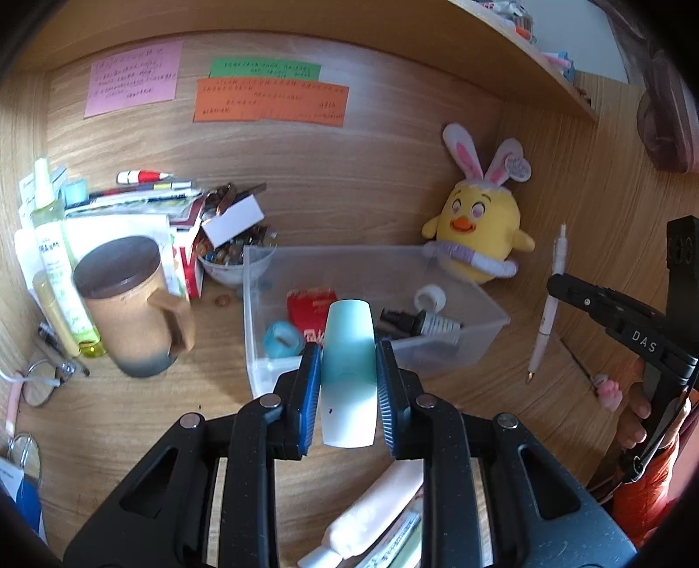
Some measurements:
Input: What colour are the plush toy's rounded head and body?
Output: They are yellow.
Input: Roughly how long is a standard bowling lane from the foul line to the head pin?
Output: It is about 18 metres, or 60 feet, long.
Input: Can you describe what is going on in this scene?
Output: A gripper holds a rounded bottle-like object over a cluttered wooden desk with a clear plastic bin, a brown mug and a plush toy. Papers and pens are piled on the left, and notes are stuck to the back panel. On the right, a hand holds a second black gripper that is gripping a pen.
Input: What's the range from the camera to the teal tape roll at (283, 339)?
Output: 0.25 m
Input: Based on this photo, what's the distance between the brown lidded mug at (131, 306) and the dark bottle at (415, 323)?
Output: 0.27 m
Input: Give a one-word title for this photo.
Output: Workspace
